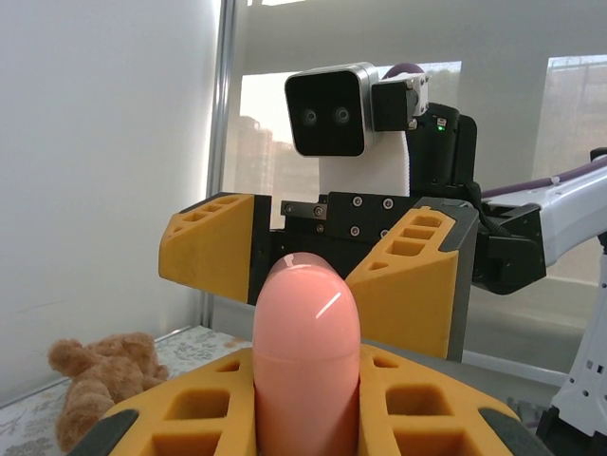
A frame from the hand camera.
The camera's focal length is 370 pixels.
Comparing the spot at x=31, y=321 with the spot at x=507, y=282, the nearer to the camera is the spot at x=507, y=282.
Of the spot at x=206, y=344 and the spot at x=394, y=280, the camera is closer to the spot at x=394, y=280.
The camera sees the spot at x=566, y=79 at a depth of 71 centimetres.
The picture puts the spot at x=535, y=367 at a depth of 74 centimetres.
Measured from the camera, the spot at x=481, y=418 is 6 centimetres away.
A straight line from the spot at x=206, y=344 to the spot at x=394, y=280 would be 83 centimetres long.
